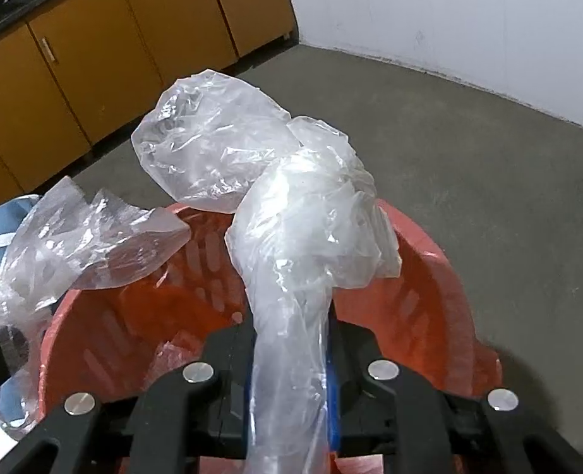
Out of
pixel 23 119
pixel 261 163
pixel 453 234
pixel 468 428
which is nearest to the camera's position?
pixel 468 428

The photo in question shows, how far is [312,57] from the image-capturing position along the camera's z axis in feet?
5.49

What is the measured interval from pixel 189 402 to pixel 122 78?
1.67 metres

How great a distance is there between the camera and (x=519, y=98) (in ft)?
3.46

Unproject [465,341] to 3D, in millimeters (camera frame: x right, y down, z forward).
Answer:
(83, 52, 171)

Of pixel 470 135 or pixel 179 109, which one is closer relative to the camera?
pixel 179 109

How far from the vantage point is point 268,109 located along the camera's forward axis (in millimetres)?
129

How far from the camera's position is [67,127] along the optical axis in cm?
139.0

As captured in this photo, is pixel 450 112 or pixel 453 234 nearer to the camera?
pixel 453 234

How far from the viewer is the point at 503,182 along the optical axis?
87.2 cm

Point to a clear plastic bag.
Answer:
(286, 193)

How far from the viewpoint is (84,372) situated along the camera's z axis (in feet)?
0.81

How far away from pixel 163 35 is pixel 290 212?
5.437 feet

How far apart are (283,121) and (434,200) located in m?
0.85

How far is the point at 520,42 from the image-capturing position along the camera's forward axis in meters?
0.91

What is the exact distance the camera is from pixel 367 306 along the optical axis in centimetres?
31.1

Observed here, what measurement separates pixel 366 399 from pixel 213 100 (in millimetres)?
109

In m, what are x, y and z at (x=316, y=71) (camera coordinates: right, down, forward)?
(0.105, -0.698, 1.550)
